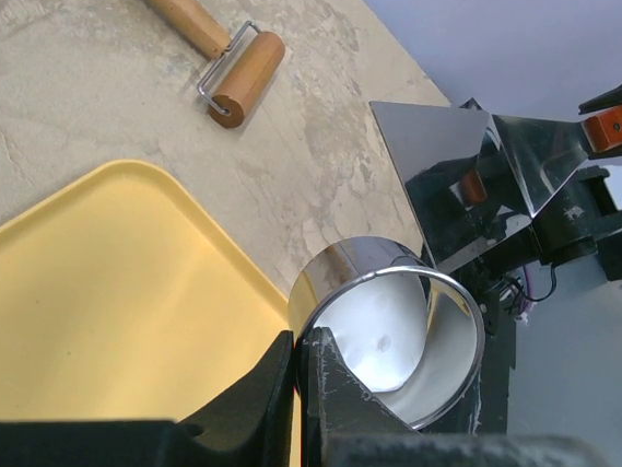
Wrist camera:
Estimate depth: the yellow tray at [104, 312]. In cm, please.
25.3 cm

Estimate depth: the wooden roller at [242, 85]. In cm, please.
35.5 cm

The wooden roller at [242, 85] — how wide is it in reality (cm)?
2.8 cm

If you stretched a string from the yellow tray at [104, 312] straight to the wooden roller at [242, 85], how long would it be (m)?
0.197 m

